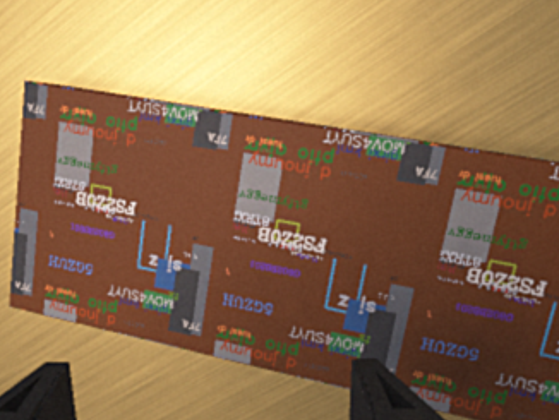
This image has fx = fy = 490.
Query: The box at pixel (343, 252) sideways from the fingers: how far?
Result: Maybe 4.2 cm right.
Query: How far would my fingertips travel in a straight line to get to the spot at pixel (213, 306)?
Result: Looks like 6.3 cm.
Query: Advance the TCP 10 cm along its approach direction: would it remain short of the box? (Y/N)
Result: N
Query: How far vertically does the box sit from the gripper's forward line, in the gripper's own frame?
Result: Around 1.3 cm up, I think.
